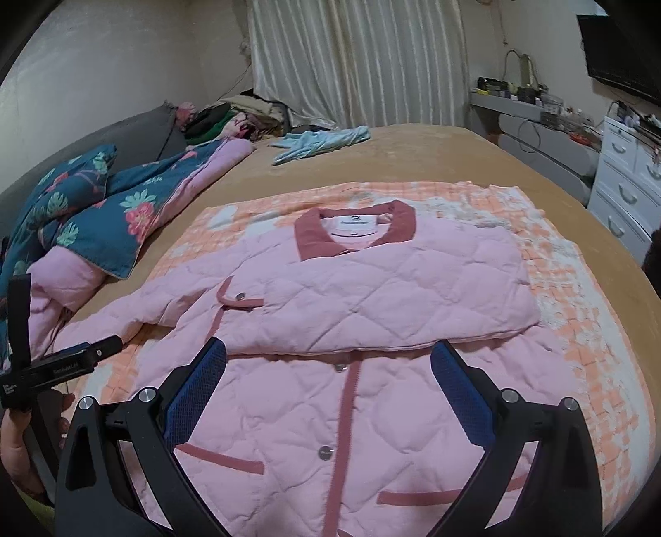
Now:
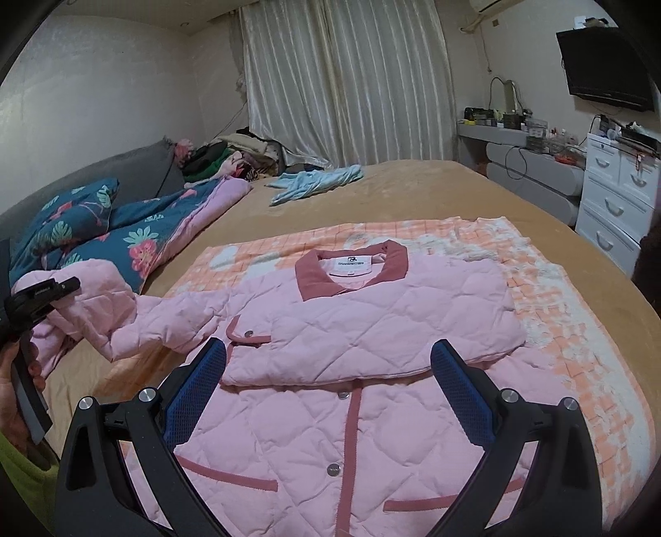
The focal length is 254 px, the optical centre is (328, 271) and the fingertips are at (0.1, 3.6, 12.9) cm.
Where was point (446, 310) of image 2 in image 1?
[456, 278]
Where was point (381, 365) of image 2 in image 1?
[383, 335]
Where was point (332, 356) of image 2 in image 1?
[329, 323]
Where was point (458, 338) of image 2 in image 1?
[468, 310]
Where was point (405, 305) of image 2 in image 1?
[412, 270]
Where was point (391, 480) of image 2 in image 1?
[387, 468]
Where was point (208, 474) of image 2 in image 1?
[191, 451]
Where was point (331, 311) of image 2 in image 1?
[329, 272]
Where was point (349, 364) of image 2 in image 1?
[347, 332]
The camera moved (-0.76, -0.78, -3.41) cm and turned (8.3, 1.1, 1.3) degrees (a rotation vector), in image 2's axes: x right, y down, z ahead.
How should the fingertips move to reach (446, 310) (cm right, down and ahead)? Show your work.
Same point in image 1: (456, 278)
Lens distortion: small
With the camera's turn undone = (456, 278) rotated by (-8.3, -1.1, -1.3) degrees = (452, 312)
Disparity in x = 452 - 446 = 6 px, too small to triangulate
Depth ≈ 32.7 cm
Right of the camera ≈ 16.7 cm
Down from the camera ≈ 5.6 cm
From the fingertips = (right, down, depth) - fingertips = (16.7, 5.6, 32.7) - (0.1, 3.6, 12.9) = (16.6, 2.0, 19.8) cm
If I closed now, would that point be between the fingertips? no
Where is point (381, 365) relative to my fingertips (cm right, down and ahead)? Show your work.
Same point in image 1: (383, 335)
Lens distortion: small
With the camera's turn undone = (383, 335) rotated by (-8.3, -1.1, -1.3) degrees = (382, 374)
Disparity in y = 374 - 365 = 9 px, too small to triangulate
Depth ≈ 27.8 cm
Right of the camera ≈ 6.3 cm
Down from the camera ≈ 11.0 cm
From the fingertips = (right, down, depth) - fingertips = (6.3, 11.0, 27.8) - (0.1, 3.6, 12.9) = (6.2, 7.4, 14.9) cm
If I closed now, would that point be between the fingertips? no
